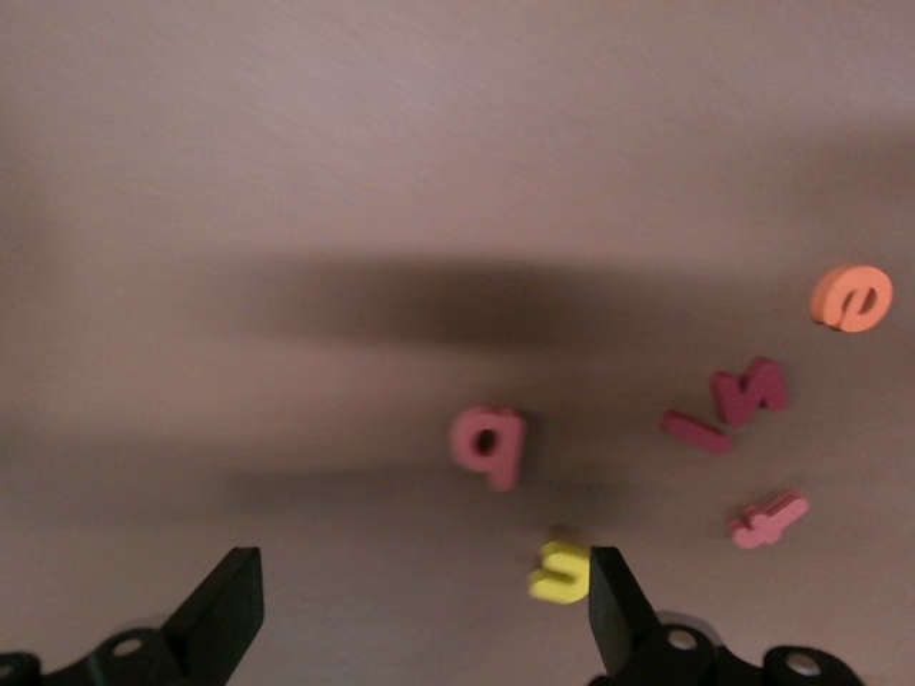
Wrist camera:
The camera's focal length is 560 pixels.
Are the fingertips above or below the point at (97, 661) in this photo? above
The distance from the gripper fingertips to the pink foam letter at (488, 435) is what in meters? 0.061 m
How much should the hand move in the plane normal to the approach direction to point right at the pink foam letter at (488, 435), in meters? 0.020 m to the right, 0.025 m up
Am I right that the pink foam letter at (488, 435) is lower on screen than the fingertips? no
